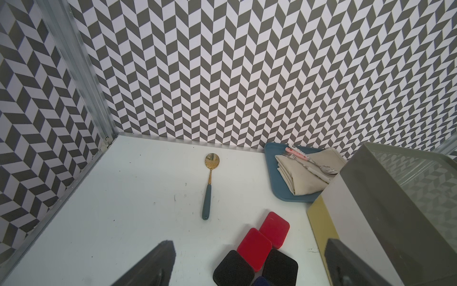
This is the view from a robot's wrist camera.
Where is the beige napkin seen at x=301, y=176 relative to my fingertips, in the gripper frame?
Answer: right 0.179 m, down 0.180 m, forward 0.323 m
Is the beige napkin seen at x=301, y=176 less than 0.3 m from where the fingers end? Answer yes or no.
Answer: no
